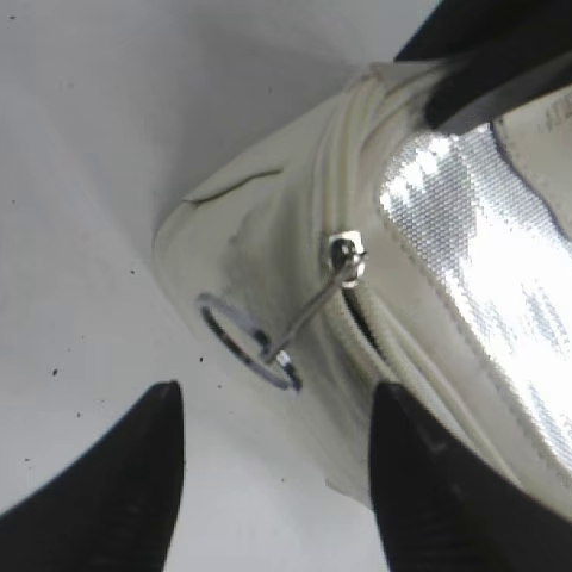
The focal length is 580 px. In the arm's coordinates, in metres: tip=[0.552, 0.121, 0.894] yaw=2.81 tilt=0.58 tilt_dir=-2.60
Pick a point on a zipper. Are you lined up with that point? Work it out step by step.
Zipper: at (342, 256)
Spot straight below the gripper: (143, 369)
Offset right in the picture ~ 0.011 m
Offset up in the picture ~ 0.038 m
Picture right, in the arm's axes = (cos(yaw), sin(yaw)) = (cos(2.81), sin(2.81)) = (-0.946, 0.326)
Picture up, in the arm's axes = (-sin(yaw), cos(yaw)) = (-0.326, -0.946)
Move = offset right * picture right + offset up * picture up = 0.011 * (-0.946, 0.326) + 0.038 * (-0.326, -0.946) = (-0.023, -0.032) m
New position = tip + move = (0.552, 0.121) + (-0.023, -0.032) = (0.529, 0.089) m
Distance to move = sqrt((-0.023)**2 + (-0.032)**2) = 0.039 m
Lined up (within 0.02 m)? 0.039 >= 0.02, so no
